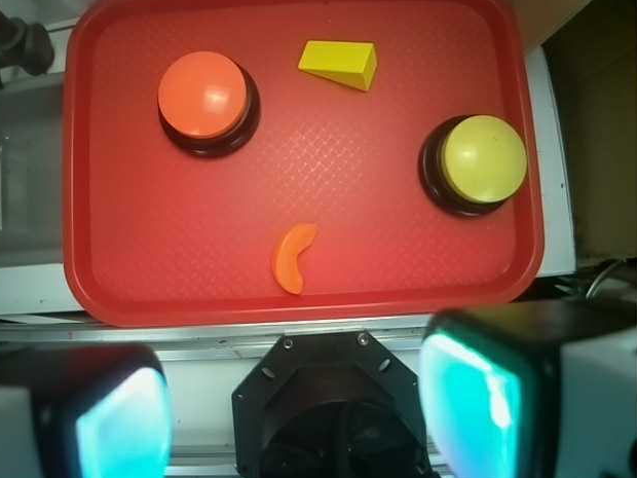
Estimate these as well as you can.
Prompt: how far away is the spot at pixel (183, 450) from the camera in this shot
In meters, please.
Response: 0.270 meters.

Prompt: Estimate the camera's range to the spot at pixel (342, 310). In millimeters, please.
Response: 278 millimeters.

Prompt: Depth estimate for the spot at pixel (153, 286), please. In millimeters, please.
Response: 280 millimeters.

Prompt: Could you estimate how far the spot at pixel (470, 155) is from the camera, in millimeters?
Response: 265 millimeters.

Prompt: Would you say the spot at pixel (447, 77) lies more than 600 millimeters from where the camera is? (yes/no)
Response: No.

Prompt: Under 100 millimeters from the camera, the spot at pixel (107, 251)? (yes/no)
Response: No.

